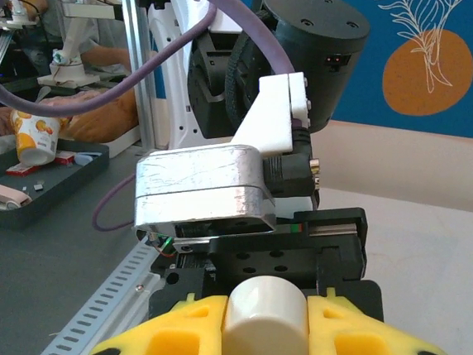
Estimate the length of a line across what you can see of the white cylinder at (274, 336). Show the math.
True size: about 1.9 cm
Endpoints: (222, 336), (308, 336)
Size in the image = 308 - 222 = 86 px
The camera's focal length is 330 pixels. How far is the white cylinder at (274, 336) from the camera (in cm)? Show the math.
Depth = focal length * true size / size in the image = 330 * 1.9 / 86 = 7.3 cm
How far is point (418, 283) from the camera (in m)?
0.48
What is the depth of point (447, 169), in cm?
70.1
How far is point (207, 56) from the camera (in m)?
0.23
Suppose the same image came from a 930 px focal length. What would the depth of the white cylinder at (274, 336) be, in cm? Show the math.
Depth = focal length * true size / size in the image = 930 * 1.9 / 86 = 20.5 cm
